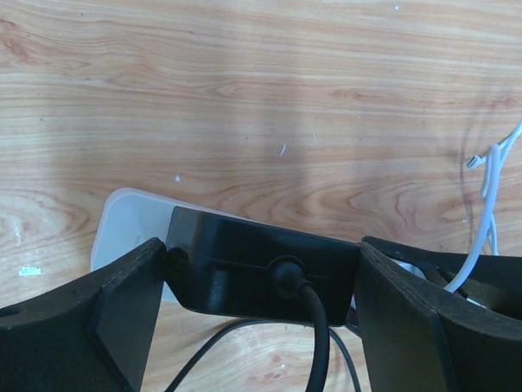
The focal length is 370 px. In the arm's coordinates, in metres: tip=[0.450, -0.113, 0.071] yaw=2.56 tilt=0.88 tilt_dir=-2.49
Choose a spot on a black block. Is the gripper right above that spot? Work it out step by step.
Black block: at (234, 268)
Going straight down, the gripper lands at: (259, 245)
Offset right in the image: about -0.018 m
Offset up in the image: about -0.002 m
Image right, in the arm's axes = (cos(yaw), sin(yaw)) = (cos(2.56), sin(2.56)) = (-0.836, 0.549)
Image up, in the arm's axes = (-sin(yaw), cos(yaw)) = (-0.549, -0.836)
Move = offset right * image right + offset up * image up = -0.018 * (-0.836, 0.549) + (-0.002) * (-0.549, -0.836) = (0.016, -0.008) m
Target = tip + move = (0.450, -0.113) + (0.016, -0.008) = (0.466, -0.121) m
Length of the move = sqrt(0.016^2 + (-0.008)^2) = 0.018 m
Lined up (within 0.02 m)? 0.018 < 0.02, so yes
